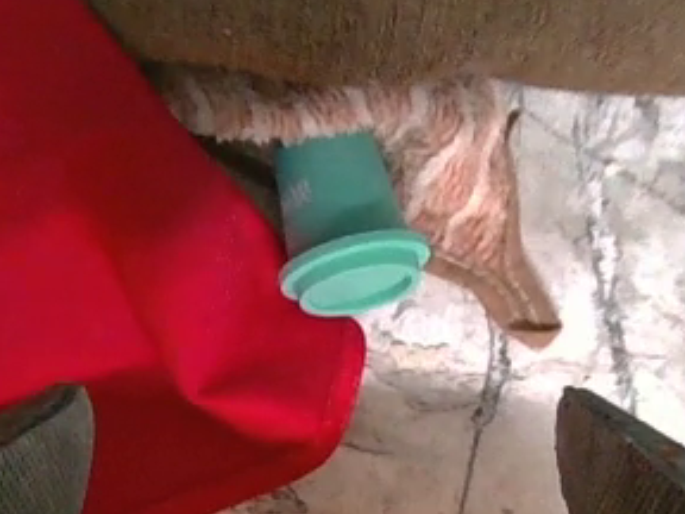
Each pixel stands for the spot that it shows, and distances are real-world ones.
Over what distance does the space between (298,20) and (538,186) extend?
11.7cm

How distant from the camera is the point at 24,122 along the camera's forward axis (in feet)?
0.512

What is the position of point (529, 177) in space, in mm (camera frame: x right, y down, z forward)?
(51, -22, 255)

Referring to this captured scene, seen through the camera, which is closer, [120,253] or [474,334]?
[120,253]

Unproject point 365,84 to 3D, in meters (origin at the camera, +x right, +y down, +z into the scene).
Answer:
(0.004, -0.030, 0.164)

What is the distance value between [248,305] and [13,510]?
0.344 feet

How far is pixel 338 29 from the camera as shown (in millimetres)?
159

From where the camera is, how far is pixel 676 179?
259 millimetres

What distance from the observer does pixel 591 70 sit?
17.9 cm

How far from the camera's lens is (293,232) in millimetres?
222

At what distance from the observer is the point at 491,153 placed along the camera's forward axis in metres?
0.230

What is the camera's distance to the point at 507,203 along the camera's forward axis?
239 mm

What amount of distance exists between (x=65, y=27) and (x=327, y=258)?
81mm

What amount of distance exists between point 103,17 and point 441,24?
5.8 centimetres

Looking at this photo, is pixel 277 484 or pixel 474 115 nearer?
pixel 474 115

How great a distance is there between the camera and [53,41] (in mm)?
153

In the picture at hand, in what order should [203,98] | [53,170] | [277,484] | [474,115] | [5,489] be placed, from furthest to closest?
[277,484] → [474,115] → [203,98] → [53,170] → [5,489]

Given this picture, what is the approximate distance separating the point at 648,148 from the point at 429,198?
0.067 meters

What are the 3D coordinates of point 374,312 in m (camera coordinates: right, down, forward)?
(0.009, 0.015, 0.251)

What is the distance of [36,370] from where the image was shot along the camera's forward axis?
20.6cm

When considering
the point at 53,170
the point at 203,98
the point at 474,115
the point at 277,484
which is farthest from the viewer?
the point at 277,484

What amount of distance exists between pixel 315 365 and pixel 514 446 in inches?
2.46

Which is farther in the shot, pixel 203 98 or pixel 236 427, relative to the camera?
pixel 236 427
